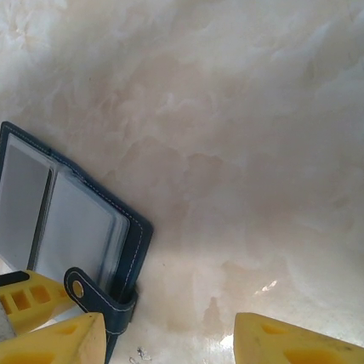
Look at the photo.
- the holder at pixel (57, 216) left/right of gripper: left
- the holder at pixel (57, 216) distance along gripper axis (inches): 4.7
